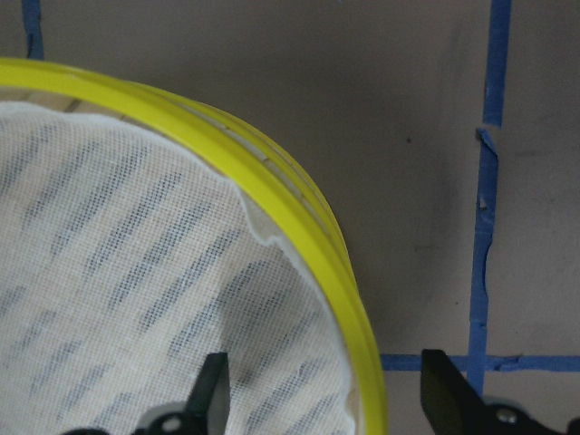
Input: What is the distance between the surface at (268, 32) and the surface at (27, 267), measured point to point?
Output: ~156mm
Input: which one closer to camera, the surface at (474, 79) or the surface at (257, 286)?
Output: the surface at (257, 286)
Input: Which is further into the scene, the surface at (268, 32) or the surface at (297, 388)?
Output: the surface at (268, 32)
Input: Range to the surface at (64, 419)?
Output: ~162mm
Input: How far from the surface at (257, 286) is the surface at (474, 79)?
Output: ~159mm
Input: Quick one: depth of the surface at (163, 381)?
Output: ~157mm
